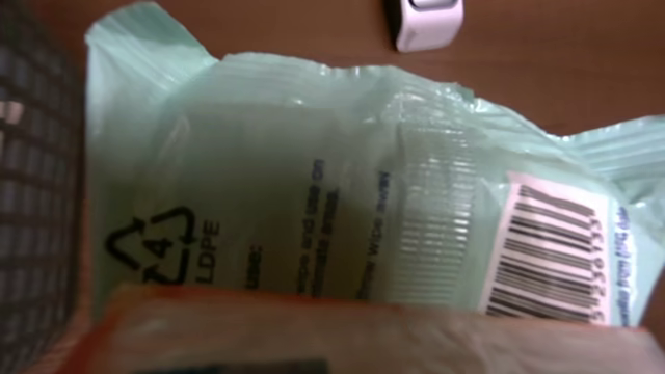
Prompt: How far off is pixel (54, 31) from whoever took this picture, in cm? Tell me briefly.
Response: The range from the camera to pixel (54, 31) is 44.0 cm.

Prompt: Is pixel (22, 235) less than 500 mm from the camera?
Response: Yes

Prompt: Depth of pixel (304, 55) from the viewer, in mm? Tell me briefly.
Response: From where the picture was taken, pixel (304, 55) is about 485 mm away.

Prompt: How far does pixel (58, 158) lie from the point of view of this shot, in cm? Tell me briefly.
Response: The distance from the camera to pixel (58, 158) is 34.5 cm.

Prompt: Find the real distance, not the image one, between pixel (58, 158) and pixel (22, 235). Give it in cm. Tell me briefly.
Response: The 3D distance between pixel (58, 158) and pixel (22, 235) comes to 9.3 cm.

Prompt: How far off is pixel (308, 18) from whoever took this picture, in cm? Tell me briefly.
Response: Along the camera's viewing axis, pixel (308, 18) is 49.6 cm out.

